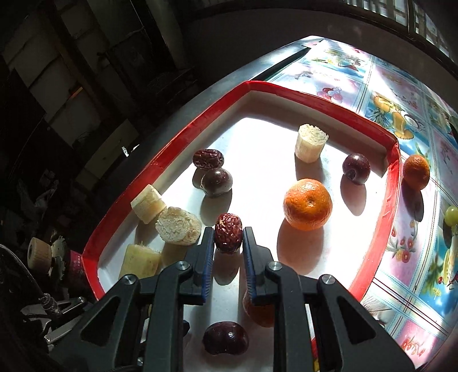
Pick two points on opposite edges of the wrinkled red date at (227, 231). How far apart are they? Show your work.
Actual span: about 2.9 cm
Endpoints: (227, 253), (228, 212)
Span in pixels = sqrt((228 - 227)^2 + (253 - 212)^2) = 41 px
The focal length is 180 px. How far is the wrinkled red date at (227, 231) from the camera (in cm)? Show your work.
Depth = focal length * actual span / span in pixels = 180 * 2.9 / 41 = 12.7 cm
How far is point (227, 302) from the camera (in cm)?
11.2
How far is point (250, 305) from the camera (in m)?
0.087
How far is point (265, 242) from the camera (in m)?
0.129
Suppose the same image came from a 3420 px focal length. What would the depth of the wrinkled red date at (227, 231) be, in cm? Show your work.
Depth = focal length * actual span / span in pixels = 3420 * 2.9 / 41 = 241.9 cm
